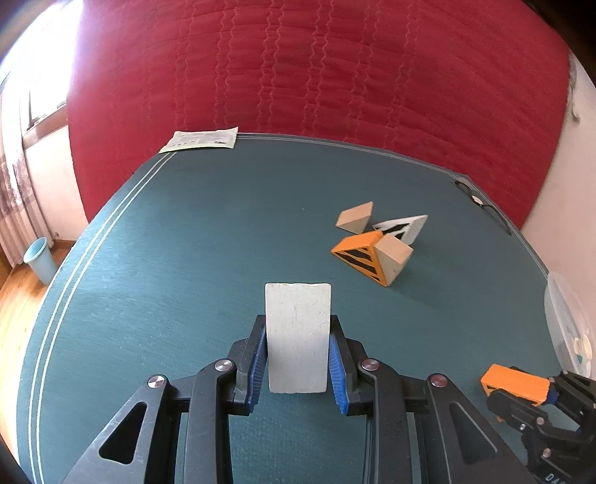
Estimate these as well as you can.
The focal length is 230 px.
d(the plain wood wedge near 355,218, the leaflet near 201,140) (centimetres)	34
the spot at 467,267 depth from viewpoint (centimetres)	22
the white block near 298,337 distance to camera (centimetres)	10
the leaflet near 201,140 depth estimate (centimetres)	37
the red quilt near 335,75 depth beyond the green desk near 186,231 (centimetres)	16
